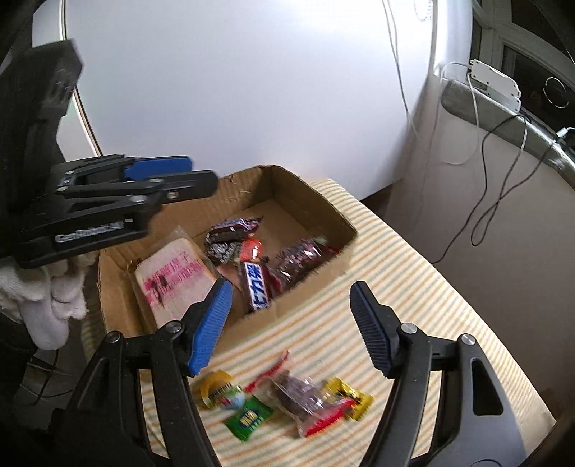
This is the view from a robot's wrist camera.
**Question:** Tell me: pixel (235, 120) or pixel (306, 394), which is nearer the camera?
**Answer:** Pixel (306, 394).

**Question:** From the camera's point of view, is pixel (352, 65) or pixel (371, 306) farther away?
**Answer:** Pixel (352, 65).

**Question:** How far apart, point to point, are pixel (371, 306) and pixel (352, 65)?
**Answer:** Approximately 13.3 in.

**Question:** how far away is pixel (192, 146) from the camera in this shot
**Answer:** Approximately 9.1 in.

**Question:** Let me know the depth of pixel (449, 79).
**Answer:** Approximately 12.2 in.

